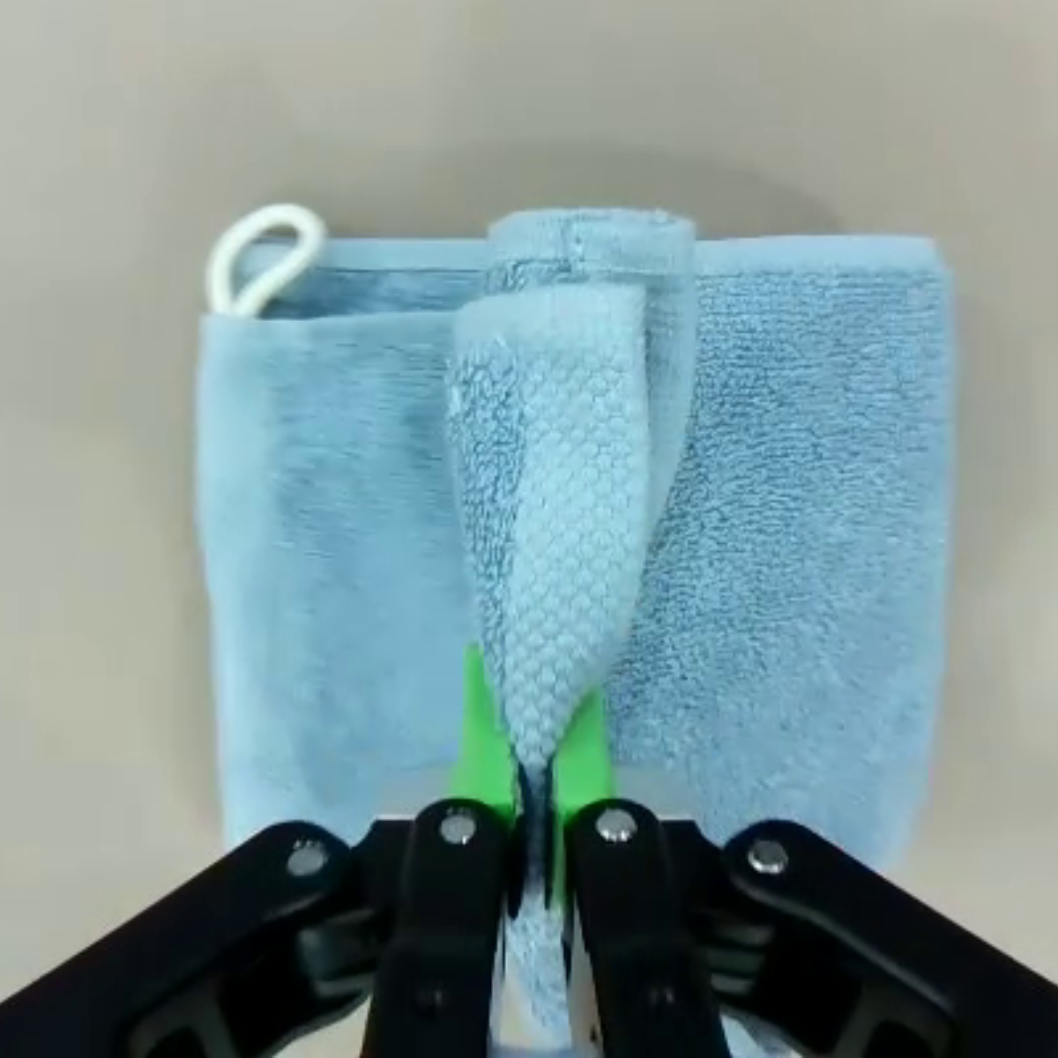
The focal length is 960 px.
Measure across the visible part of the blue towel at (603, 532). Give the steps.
True span ~ 18.0 cm
Opposite edges: (200, 520), (945, 544)
Apparent span = sqrt((945 - 200)**2 + (544 - 520)**2) = 745 px
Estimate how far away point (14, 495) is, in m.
0.238
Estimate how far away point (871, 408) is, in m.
0.207
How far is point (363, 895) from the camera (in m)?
0.096
